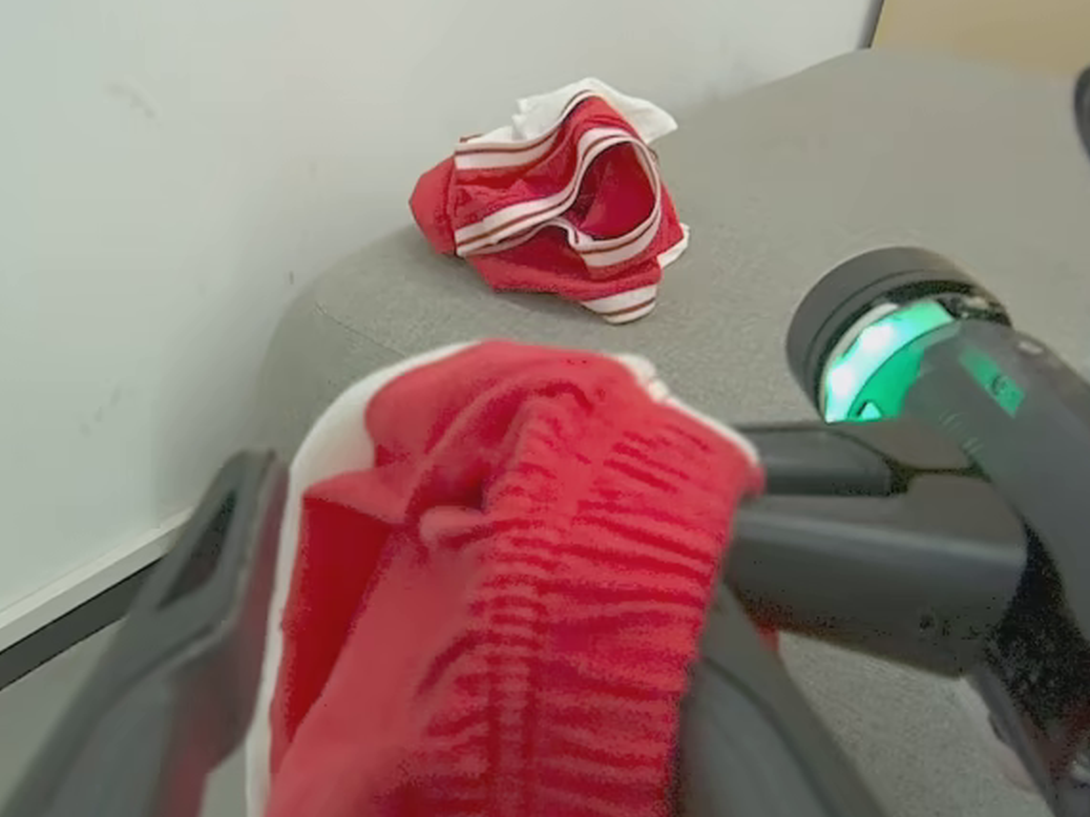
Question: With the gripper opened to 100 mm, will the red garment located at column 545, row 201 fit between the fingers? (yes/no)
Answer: No

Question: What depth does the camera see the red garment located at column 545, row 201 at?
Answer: 22 in

